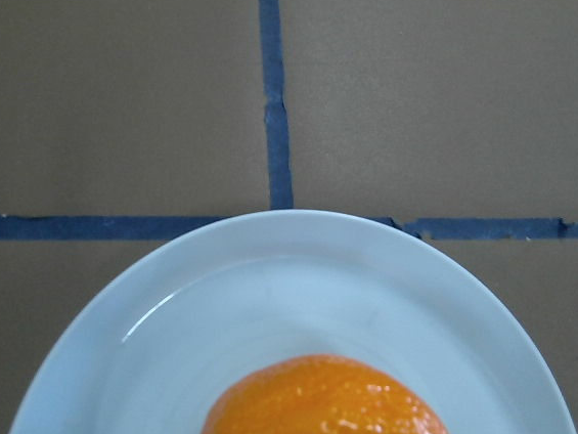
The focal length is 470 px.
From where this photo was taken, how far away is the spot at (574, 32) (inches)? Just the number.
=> 9.9
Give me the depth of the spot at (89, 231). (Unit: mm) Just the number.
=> 182
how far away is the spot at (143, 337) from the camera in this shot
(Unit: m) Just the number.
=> 0.164
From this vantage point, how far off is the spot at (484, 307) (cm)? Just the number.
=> 17.7
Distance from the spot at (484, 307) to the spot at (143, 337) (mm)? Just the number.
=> 124
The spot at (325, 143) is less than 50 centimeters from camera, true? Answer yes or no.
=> yes
